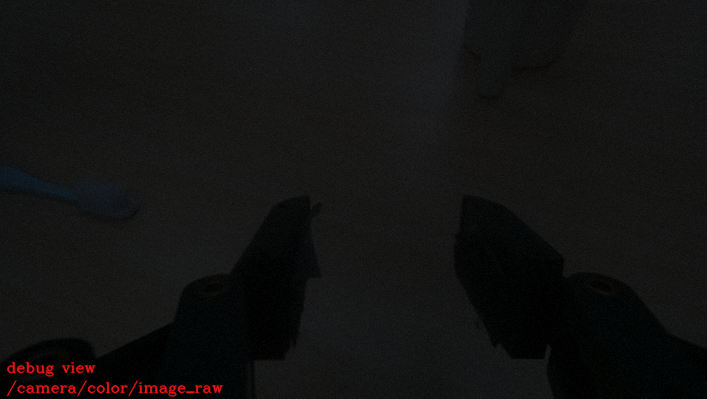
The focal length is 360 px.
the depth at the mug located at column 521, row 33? 19.2 cm
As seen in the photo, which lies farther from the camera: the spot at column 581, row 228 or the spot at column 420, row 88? the spot at column 420, row 88
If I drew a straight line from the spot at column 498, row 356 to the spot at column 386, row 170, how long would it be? 10.4 cm
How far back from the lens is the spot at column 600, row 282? 6.7 cm
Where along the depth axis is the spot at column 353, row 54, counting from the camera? 26.8 cm
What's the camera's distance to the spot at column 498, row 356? 13.7 cm
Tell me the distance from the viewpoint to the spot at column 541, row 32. 22.4 cm
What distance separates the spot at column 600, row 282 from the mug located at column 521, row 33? 16.9 cm
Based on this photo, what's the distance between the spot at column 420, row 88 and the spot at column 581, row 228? 12.8 cm
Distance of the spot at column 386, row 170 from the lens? 19.7 cm
